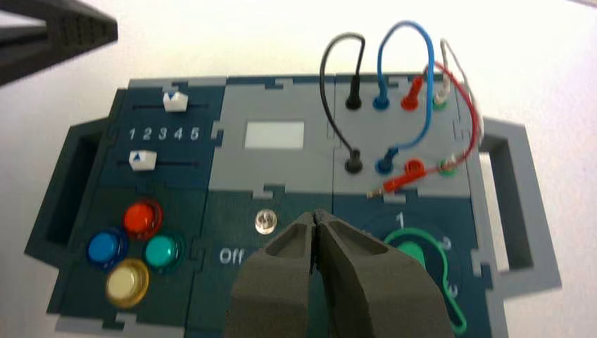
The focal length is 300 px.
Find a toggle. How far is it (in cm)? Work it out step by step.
Location: (265, 222)
Opposite edges: (266, 208), (266, 234)
Apparent size = 234 - 208 = 26 px
Real size ~ 1.9 cm
Depth = focal length * real size / apparent size = 300 * 1.9 / 26 = 21.9 cm
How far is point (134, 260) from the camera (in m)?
0.222
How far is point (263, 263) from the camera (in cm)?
8.2
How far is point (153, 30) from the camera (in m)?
0.431
